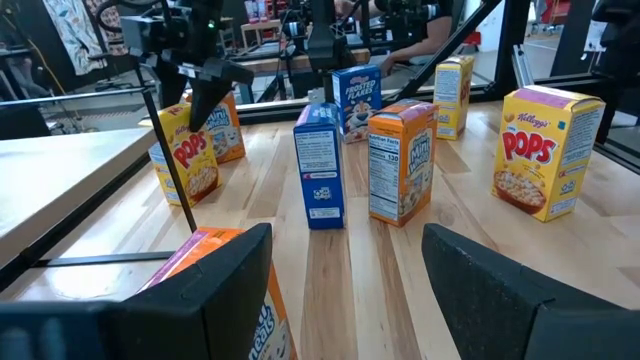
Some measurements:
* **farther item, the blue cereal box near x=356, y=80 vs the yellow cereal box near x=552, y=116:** blue cereal box
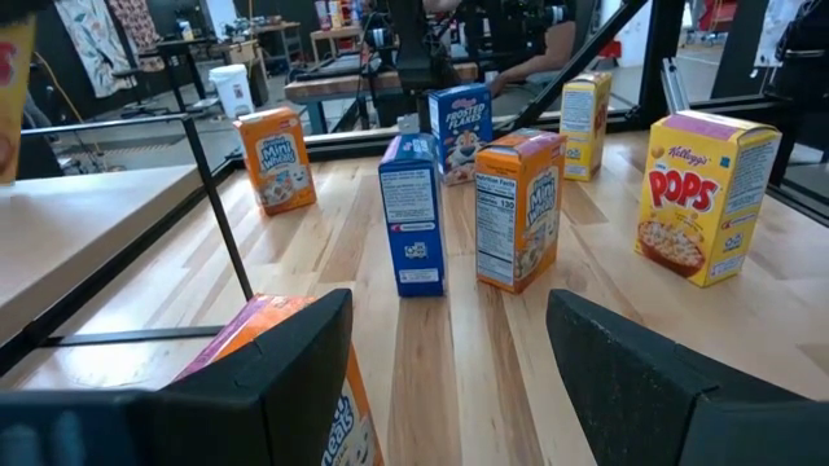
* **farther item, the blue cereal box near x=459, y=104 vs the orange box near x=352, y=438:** blue cereal box
